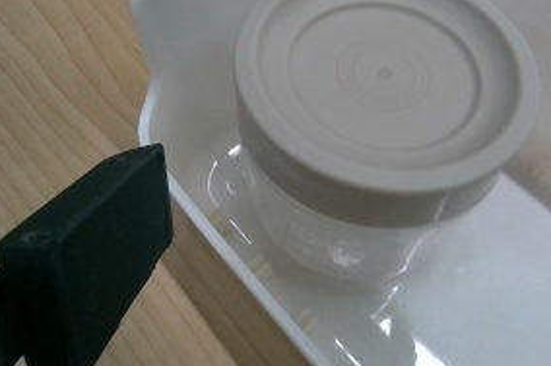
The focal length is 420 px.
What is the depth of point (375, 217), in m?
0.098
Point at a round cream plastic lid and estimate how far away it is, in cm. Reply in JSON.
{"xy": [387, 72], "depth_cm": 11.4}
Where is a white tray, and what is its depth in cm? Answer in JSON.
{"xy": [499, 306], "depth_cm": 16.2}
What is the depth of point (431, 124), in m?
0.105
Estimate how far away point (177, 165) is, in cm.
17.2
